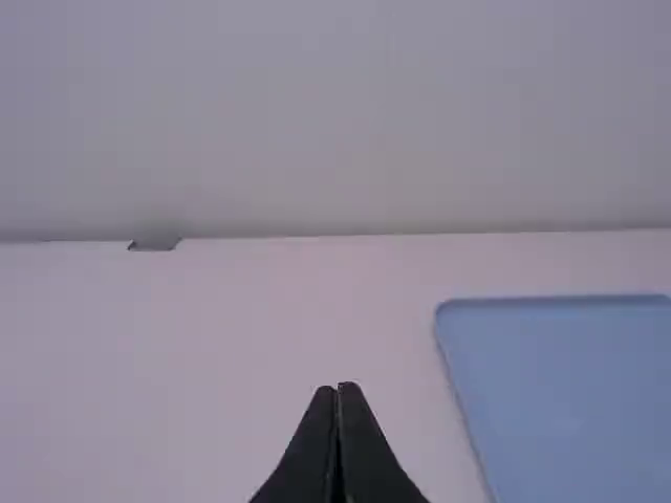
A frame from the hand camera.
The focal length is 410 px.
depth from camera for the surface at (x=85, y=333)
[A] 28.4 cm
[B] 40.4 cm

B

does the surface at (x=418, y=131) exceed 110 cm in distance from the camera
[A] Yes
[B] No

B

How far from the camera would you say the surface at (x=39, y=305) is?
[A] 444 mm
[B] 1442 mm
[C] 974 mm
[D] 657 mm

A

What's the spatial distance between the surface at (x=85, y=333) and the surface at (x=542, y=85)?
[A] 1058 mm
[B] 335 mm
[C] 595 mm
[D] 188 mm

C

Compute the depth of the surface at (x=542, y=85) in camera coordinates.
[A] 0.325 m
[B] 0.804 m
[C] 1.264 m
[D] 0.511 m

D

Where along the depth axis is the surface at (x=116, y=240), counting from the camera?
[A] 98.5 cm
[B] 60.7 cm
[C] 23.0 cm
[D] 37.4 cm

B

